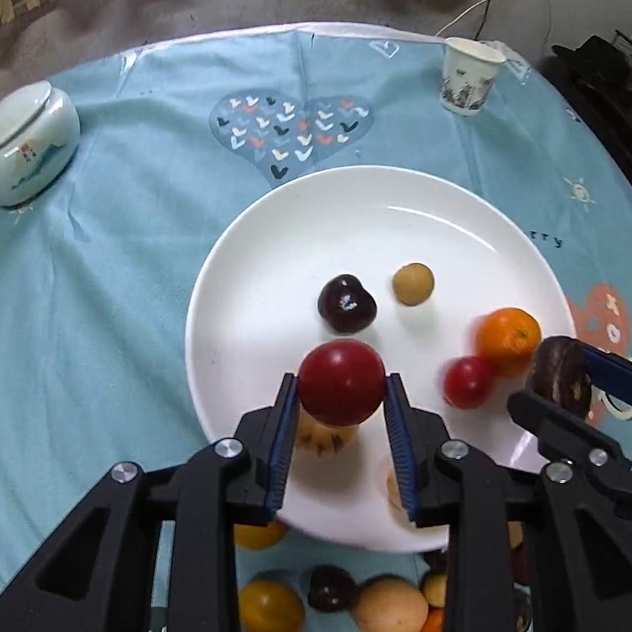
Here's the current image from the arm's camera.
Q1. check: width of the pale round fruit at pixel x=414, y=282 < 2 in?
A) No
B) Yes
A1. B

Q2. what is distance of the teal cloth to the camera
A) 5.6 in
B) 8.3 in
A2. B

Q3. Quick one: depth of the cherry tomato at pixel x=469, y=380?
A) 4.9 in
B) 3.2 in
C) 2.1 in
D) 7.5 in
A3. D

